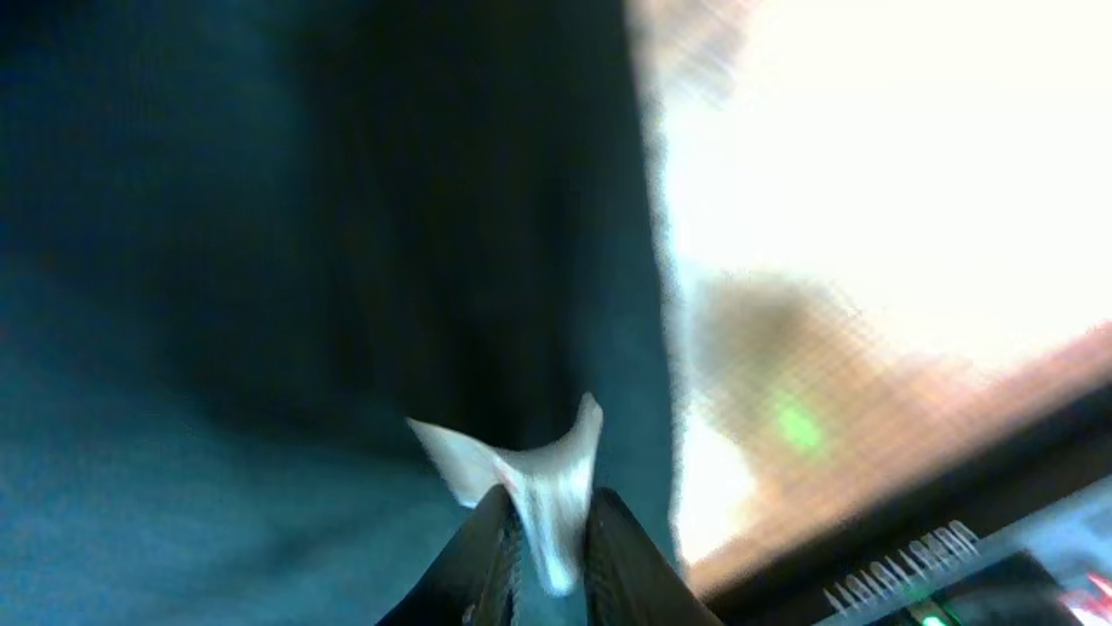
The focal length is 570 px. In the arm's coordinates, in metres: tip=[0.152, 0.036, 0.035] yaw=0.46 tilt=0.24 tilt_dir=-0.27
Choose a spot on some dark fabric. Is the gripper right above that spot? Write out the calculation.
Dark fabric: at (226, 496)
Where the gripper would land: (517, 354)
Offset right in the picture: about -0.075 m
Offset up in the picture: about -0.033 m
Picture right, in the arm's axes = (cos(yaw), sin(yaw)) = (cos(0.46), sin(0.46)) = (0.896, 0.444)
Picture up, in the arm's axes = (-sin(yaw), cos(yaw)) = (-0.444, 0.896)
Move = offset right * picture right + offset up * picture up = -0.075 * (0.896, 0.444) + (-0.033) * (-0.444, 0.896) = (-0.053, -0.063) m
Goal = tip + move = (0.152, 0.036) + (-0.053, -0.063) = (0.099, -0.027) m
Length of the move = sqrt((-0.053)^2 + (-0.063)^2) = 0.082 m
Lined up (within 0.02 m)? 0.082 >= 0.02, so no
